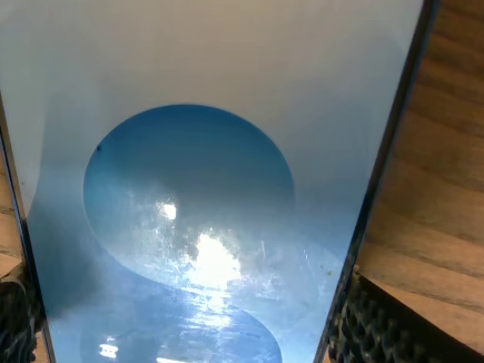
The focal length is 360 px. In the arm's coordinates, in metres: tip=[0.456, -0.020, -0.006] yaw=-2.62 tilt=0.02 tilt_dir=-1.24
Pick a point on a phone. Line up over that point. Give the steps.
Phone: at (187, 129)
Going straight down, the gripper lands at: (186, 291)
Error right in the image ~ 0.000 m
Error up in the image ~ 0.046 m
Image right, in the arm's axes = (cos(yaw), sin(yaw)) = (cos(-2.62), sin(-2.62)) = (-0.867, -0.498)
Image up, in the arm's axes = (-sin(yaw), cos(yaw)) = (0.498, -0.867)
Move = error right * image right + error up * image up = 0.000 * (-0.867, -0.498) + 0.046 * (0.498, -0.867) = (0.023, -0.040) m
Target = tip + move = (0.456, -0.020) + (0.023, -0.040) = (0.479, -0.060) m
Length of the move = sqrt(0.023**2 + (-0.040)**2) = 0.046 m
Lined up to begin with (within 0.02 m)? 0.046 >= 0.02, so no
